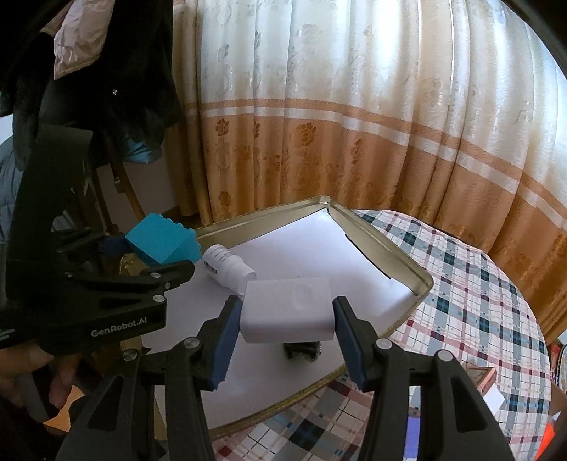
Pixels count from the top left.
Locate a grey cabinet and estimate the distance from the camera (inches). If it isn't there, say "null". null
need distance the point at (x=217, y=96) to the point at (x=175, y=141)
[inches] about 16.6 inches
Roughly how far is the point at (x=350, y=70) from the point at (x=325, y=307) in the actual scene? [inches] about 22.6 inches
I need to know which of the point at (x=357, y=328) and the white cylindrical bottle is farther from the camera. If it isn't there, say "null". the white cylindrical bottle
